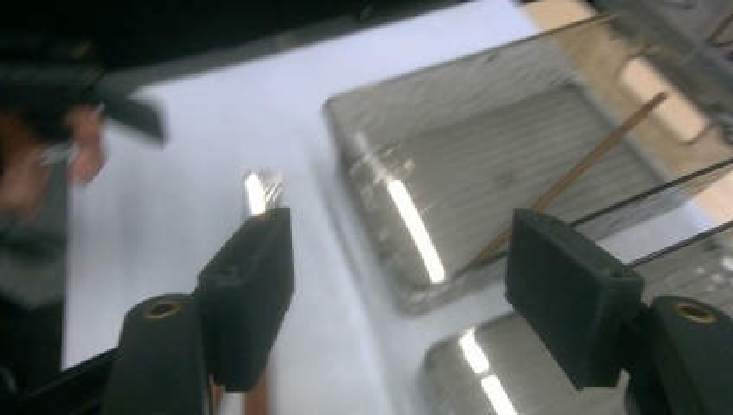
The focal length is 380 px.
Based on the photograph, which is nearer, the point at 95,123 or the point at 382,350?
the point at 95,123

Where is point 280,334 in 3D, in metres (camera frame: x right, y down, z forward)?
(-0.061, 0.091, 0.270)

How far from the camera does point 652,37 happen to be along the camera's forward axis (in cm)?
29.0

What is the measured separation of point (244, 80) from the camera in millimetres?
391

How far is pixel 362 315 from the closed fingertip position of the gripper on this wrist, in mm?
177

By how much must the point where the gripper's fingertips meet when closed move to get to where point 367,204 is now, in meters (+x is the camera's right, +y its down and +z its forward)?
(-0.008, -0.008, 0.124)

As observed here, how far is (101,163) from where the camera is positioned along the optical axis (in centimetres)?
21.9

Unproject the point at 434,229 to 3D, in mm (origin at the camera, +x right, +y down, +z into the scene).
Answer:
(55, 17, 303)

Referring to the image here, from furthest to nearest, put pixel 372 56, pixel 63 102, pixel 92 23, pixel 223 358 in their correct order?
pixel 92 23, pixel 372 56, pixel 63 102, pixel 223 358

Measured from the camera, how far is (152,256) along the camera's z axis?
0.988ft

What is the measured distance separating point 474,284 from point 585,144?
18.8 cm

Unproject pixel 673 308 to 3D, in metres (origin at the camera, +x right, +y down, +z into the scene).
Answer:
(0.053, 0.017, 0.064)

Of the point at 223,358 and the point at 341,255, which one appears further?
the point at 341,255

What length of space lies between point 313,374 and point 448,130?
23.6 centimetres

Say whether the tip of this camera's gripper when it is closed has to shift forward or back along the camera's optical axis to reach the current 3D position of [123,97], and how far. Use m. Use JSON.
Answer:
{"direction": "forward", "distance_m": 0.085}

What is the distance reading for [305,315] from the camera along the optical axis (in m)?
0.275

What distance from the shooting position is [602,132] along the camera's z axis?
1.123 ft

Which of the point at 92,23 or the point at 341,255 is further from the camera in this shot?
the point at 92,23

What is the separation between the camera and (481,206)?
12.24 inches

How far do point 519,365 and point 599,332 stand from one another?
210 millimetres

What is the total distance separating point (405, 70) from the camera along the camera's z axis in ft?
1.290

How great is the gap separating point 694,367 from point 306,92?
0.371m

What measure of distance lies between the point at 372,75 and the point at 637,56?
233 millimetres

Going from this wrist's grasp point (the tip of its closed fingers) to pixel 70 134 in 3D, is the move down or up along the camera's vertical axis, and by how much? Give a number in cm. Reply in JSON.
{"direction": "up", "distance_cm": 4.6}

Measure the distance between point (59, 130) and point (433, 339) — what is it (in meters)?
0.258

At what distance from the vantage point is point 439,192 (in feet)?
1.046

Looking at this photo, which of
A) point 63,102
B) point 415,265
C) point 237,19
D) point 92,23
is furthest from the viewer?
point 237,19
